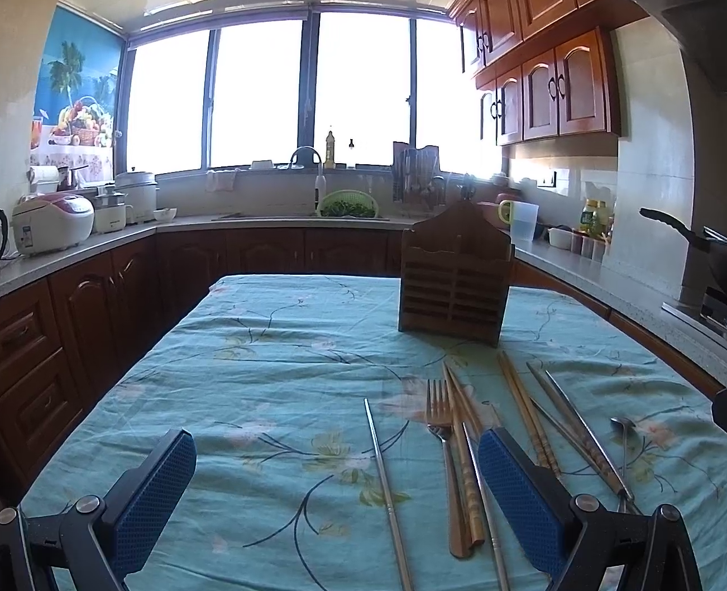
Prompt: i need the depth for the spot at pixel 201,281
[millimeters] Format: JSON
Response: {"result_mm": 1443}

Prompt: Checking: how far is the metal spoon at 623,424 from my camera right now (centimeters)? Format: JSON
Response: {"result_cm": 26.3}

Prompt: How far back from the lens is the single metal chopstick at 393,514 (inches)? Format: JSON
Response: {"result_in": 7.2}

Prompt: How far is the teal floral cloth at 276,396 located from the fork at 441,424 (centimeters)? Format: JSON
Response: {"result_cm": 15.2}

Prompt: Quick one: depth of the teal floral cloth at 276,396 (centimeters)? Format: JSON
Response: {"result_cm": 30.1}

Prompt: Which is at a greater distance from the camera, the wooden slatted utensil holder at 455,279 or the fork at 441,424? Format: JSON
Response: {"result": "wooden slatted utensil holder"}

